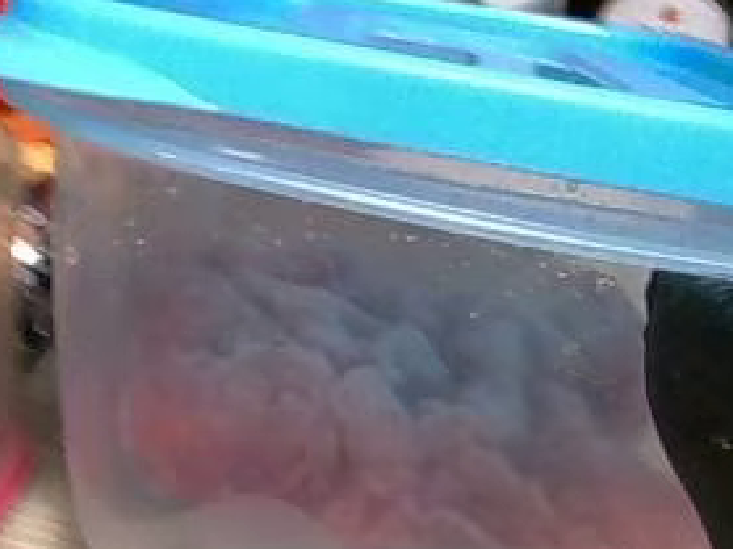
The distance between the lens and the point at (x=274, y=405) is 14.4 cm.
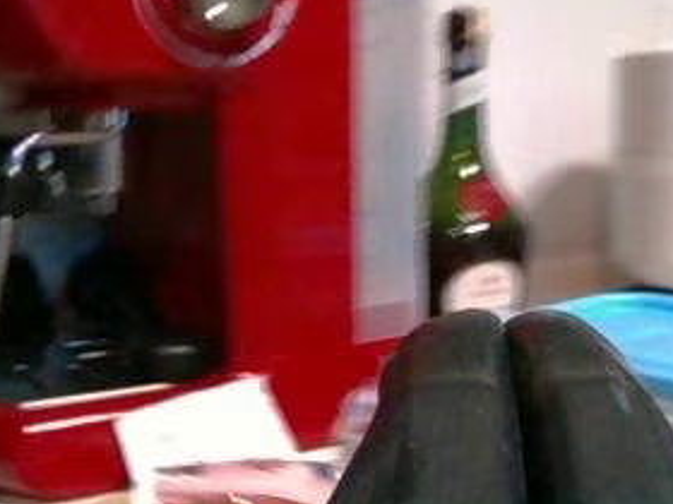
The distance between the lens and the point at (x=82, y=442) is 42.0 cm.
